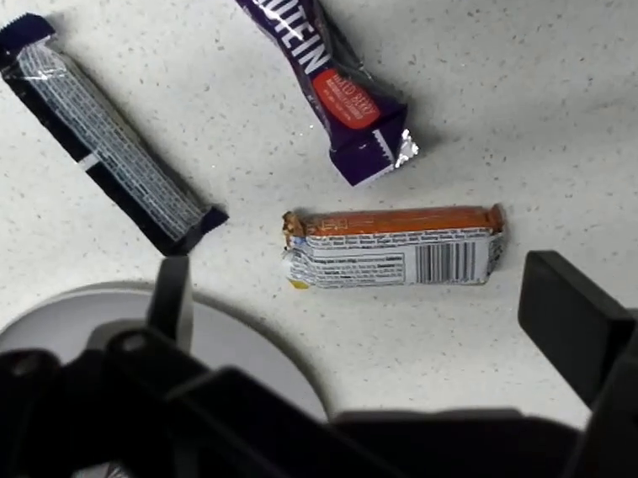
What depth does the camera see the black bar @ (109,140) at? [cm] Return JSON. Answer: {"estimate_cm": 33.6}
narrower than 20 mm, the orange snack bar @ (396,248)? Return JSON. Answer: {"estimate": false}
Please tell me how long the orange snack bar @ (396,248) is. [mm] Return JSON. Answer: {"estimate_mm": 122}
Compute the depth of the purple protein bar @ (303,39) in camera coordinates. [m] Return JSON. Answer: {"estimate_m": 0.287}
